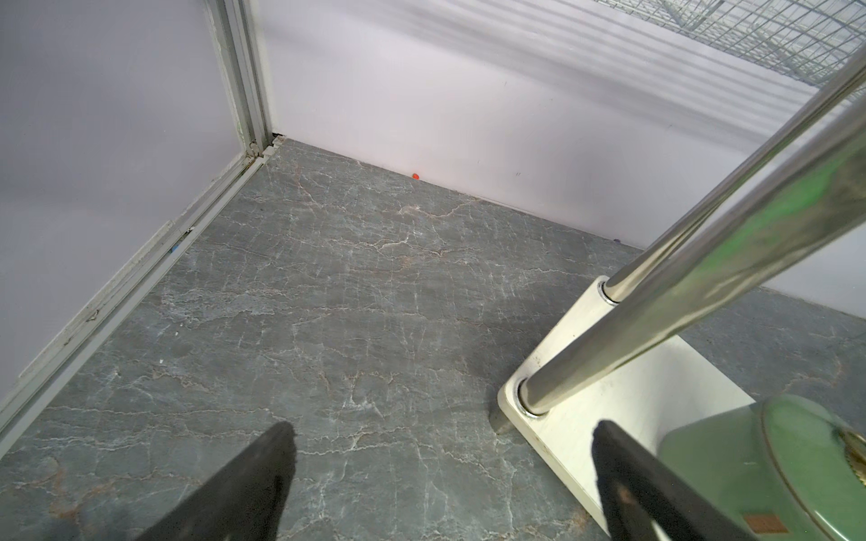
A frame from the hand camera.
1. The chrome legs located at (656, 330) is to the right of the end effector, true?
yes
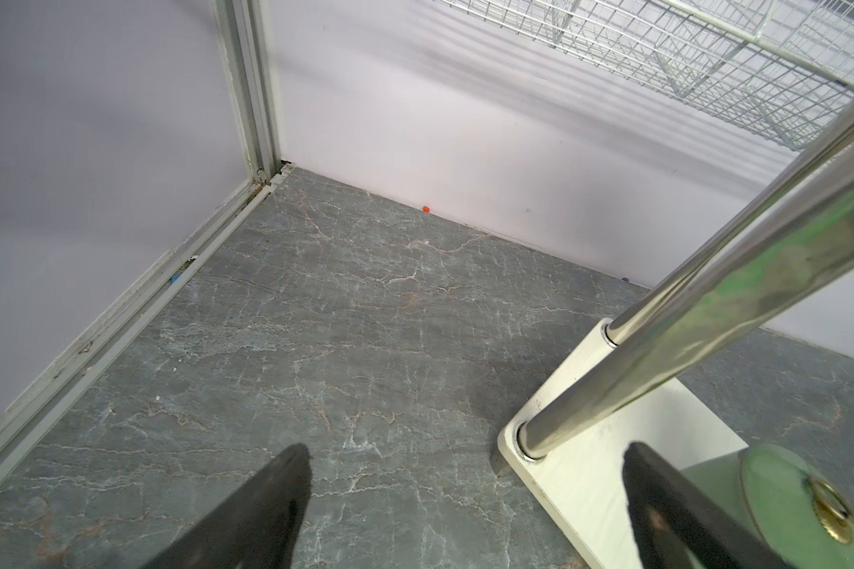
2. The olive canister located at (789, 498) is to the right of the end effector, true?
yes
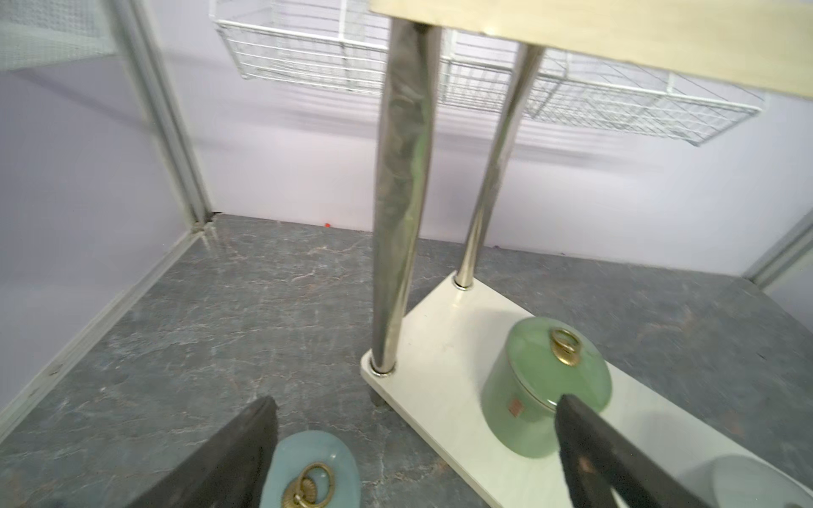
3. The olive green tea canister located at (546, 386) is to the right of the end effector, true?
yes
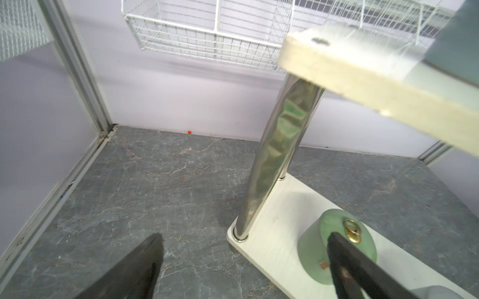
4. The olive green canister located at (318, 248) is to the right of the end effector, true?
yes
